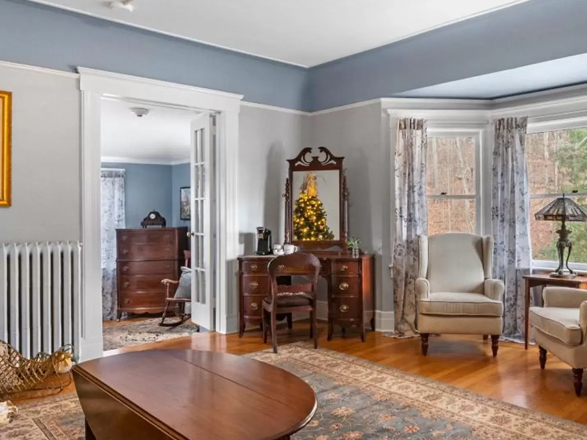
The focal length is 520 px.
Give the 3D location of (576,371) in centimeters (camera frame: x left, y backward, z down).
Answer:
(-180, -303, 97)

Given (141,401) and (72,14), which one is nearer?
(141,401)

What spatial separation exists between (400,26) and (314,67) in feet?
5.11

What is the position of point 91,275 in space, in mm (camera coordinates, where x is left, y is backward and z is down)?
(1511, -4553, 436)

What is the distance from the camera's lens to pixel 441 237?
15.1ft

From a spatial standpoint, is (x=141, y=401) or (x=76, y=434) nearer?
(x=141, y=401)

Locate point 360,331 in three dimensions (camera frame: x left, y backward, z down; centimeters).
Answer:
(-64, -475, 102)

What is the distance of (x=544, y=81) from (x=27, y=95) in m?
4.01

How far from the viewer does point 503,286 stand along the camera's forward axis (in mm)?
4160

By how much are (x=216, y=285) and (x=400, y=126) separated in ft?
7.78

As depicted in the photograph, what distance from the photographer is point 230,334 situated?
17.4 feet

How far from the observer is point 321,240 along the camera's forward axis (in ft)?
17.2

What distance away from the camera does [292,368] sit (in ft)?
13.1

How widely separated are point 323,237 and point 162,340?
1.77 metres

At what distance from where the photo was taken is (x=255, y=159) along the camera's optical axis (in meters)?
5.49

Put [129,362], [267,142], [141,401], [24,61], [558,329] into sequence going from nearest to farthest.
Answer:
[141,401], [129,362], [558,329], [24,61], [267,142]

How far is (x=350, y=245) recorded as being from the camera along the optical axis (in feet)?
16.7

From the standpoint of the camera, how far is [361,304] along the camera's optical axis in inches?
189

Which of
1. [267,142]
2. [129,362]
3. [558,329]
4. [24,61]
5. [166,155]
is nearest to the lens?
[129,362]

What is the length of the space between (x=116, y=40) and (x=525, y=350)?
166 inches

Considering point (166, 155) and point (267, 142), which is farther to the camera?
point (166, 155)

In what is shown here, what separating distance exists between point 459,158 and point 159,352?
3.37m

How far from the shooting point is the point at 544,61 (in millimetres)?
3541
